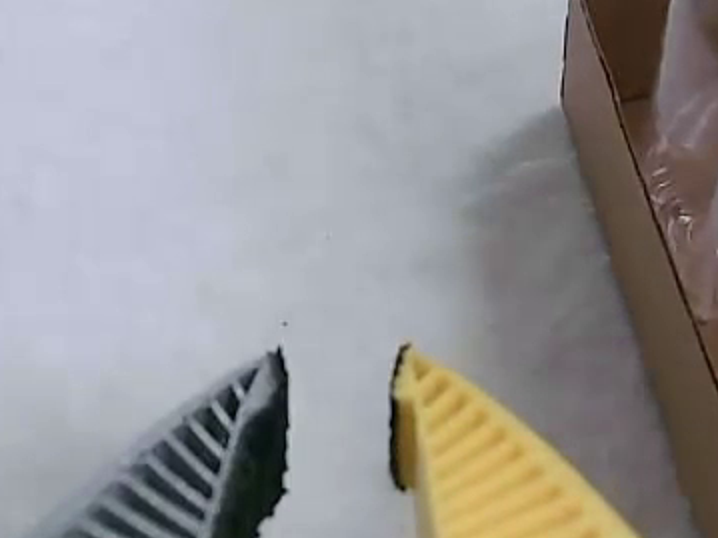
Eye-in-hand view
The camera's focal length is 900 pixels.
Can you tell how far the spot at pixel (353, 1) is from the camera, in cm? 30.7 centimeters
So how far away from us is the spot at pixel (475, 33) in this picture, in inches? 11.6 inches
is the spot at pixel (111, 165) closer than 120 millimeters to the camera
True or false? false
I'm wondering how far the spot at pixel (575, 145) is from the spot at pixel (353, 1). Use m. 0.093 meters
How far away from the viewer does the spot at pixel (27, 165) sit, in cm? 28.6 centimeters
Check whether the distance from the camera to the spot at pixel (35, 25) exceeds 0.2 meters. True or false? true
